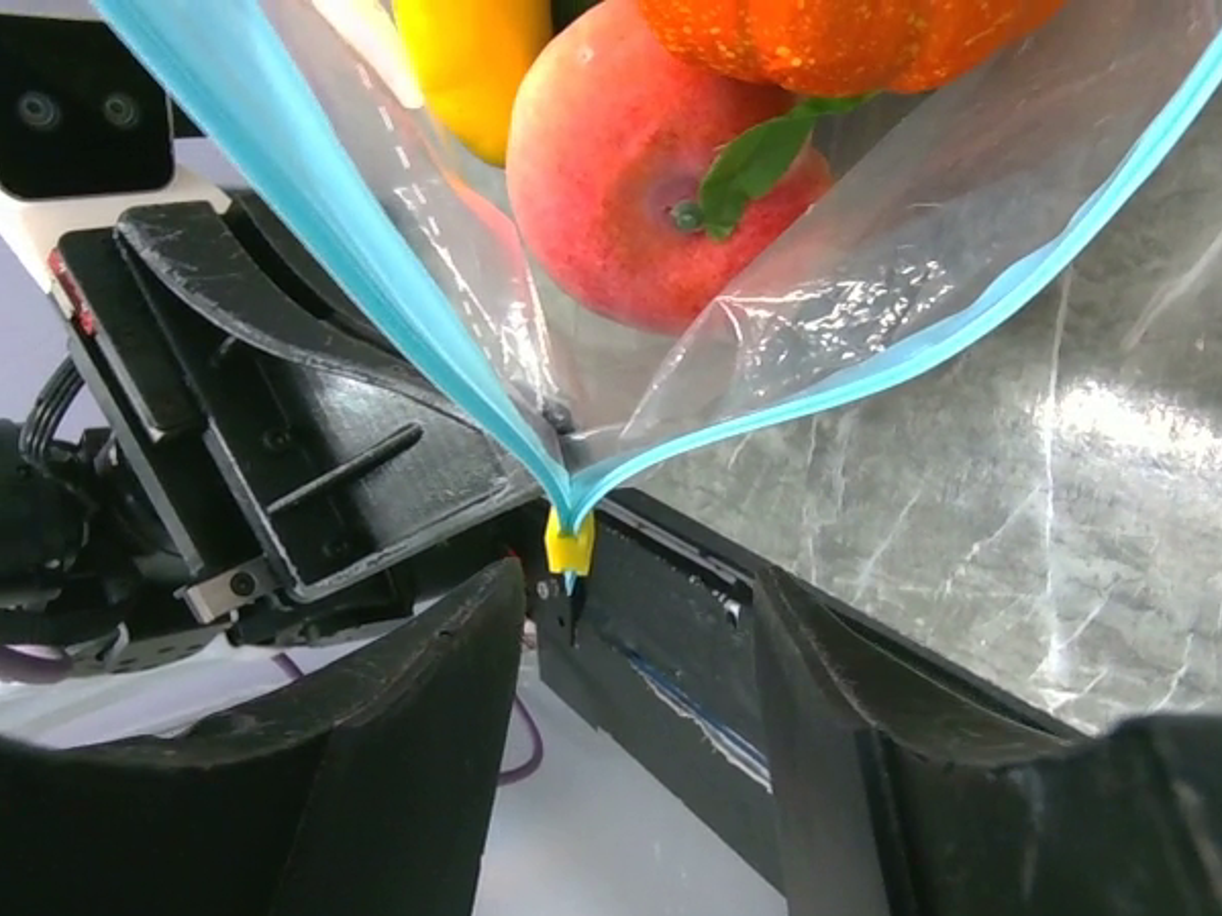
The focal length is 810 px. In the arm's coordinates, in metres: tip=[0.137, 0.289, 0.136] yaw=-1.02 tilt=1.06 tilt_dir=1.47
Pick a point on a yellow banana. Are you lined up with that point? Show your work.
Yellow banana: pixel (472, 49)
Going straight down, the gripper lands at: (1024, 470)
Offset right in the image: about -0.068 m
Offset up in the image: about 0.100 m
Image right, in the arm's axes = (cos(yaw), sin(yaw)) = (cos(-1.02), sin(-1.02)) = (0.523, -0.852)
Image up, in the arm's axes = (-sin(yaw), cos(yaw)) = (0.852, 0.523)
Move = offset right * image right + offset up * image up = -0.068 * (0.523, -0.852) + 0.100 * (0.852, 0.523) = (0.050, 0.110) m
Goal = tip + move = (0.137, 0.289) + (0.050, 0.110) = (0.187, 0.399) m
Length of the move = sqrt(0.050^2 + 0.110^2) = 0.121 m
Lined up (within 0.02 m)? 0.121 >= 0.02, so no
